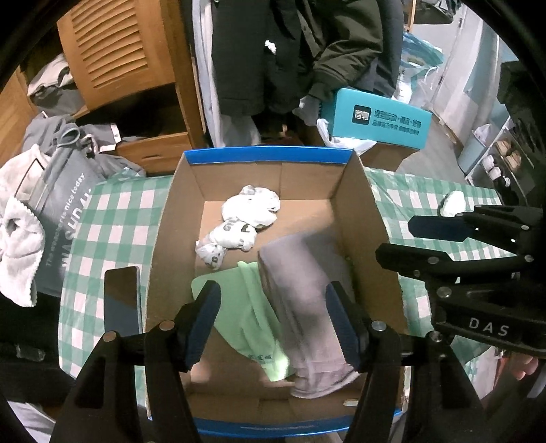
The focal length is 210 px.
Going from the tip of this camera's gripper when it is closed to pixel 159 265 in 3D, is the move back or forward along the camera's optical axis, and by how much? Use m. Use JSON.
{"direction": "forward", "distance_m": 0.053}

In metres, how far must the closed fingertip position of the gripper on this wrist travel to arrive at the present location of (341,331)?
0.058

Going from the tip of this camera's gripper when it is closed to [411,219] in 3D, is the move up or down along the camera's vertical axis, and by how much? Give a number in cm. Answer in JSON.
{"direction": "up", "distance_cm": 4.3}

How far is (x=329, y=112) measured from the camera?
472 millimetres

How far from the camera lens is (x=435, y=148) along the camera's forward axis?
1.035 meters

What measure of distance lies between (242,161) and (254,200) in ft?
0.184

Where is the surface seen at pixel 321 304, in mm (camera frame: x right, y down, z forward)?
(56, 84, 221)

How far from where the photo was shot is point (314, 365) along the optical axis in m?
0.175

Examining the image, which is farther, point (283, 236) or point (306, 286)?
point (283, 236)

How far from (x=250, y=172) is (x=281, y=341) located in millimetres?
219

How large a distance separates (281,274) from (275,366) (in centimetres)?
11.7

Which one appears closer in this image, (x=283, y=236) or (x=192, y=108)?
(x=283, y=236)

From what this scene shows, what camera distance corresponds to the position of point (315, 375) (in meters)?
0.168

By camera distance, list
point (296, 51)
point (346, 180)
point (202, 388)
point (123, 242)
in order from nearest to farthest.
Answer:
point (202, 388), point (346, 180), point (123, 242), point (296, 51)

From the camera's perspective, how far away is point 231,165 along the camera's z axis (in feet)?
0.873

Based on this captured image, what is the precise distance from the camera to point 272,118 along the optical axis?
2.547ft

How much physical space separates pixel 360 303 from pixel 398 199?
226mm

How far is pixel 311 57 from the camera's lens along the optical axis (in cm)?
41.6

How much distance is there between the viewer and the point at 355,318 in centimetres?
7.8

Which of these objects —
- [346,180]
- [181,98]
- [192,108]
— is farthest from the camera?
[192,108]

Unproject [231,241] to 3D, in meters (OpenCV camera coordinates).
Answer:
(-0.051, 0.014, 0.262)

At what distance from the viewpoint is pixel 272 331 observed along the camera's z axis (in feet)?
0.748

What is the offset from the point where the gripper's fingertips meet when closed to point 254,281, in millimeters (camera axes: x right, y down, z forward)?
(-22, 33, 136)

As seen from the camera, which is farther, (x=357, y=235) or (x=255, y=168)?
(x=255, y=168)

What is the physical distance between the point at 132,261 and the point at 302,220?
0.285m

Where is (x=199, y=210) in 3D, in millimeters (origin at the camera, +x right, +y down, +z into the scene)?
(-111, -29, 305)

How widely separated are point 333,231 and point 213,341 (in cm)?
23.2
